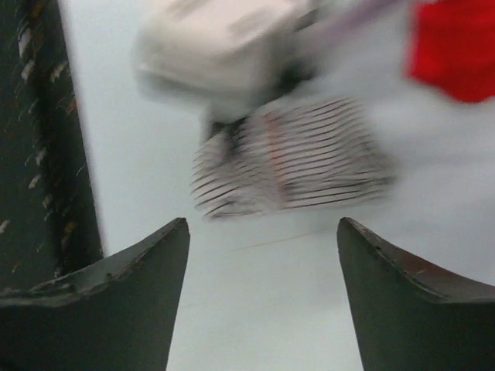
- Going by the picture, should the red garment at (483, 39) be shifted right or left to make it less off-centre?
- left
- After a horizontal flip of this frame, like a selfie preview, where would the red garment at (483, 39) appear: right or left?
- left
